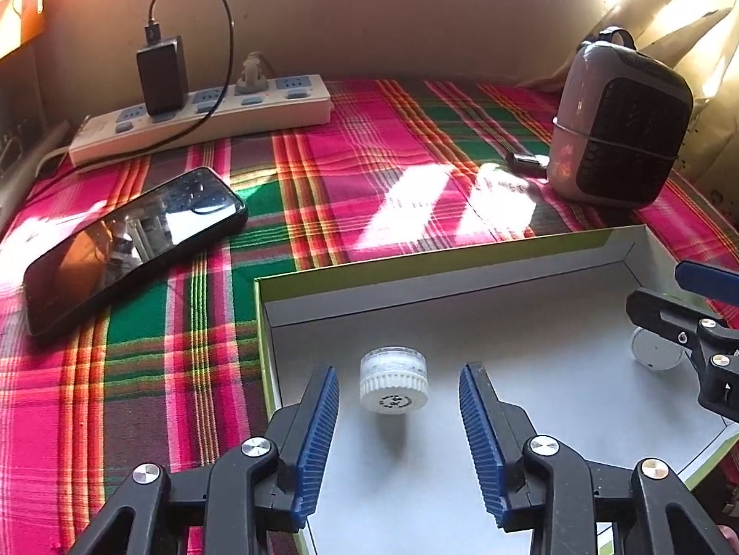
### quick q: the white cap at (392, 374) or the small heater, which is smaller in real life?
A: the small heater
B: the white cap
B

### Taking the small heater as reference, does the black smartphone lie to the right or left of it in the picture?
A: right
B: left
B

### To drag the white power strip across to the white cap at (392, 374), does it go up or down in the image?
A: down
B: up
A

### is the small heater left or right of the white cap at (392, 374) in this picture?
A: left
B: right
B

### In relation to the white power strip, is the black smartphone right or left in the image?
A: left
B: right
A

